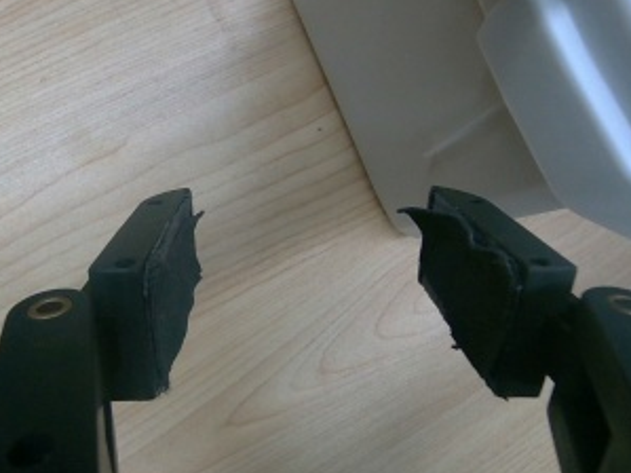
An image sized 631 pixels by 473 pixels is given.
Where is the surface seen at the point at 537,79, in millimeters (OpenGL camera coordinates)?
(44, 32, -95)

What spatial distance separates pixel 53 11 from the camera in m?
0.198

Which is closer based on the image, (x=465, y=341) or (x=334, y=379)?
(x=465, y=341)

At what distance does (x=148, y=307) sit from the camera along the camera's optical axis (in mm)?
77

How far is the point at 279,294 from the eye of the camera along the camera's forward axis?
207 mm

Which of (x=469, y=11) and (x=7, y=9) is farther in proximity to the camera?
(x=7, y=9)

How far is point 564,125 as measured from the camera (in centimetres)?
9.4

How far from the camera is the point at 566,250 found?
243mm

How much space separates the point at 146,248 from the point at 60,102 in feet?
0.505

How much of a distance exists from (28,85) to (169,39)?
0.220 feet

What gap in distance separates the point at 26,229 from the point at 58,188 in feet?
0.071

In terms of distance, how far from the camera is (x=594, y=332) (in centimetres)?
7.2

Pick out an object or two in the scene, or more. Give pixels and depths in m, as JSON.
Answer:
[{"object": "box wall", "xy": [391, 81], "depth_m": 0.171}]

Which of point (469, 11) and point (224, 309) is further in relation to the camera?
point (224, 309)

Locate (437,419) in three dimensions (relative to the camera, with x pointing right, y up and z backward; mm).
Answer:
(56, -85, -217)

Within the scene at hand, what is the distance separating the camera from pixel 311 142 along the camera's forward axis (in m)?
0.219

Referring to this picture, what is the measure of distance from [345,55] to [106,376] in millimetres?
164

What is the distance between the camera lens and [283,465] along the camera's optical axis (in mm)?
198
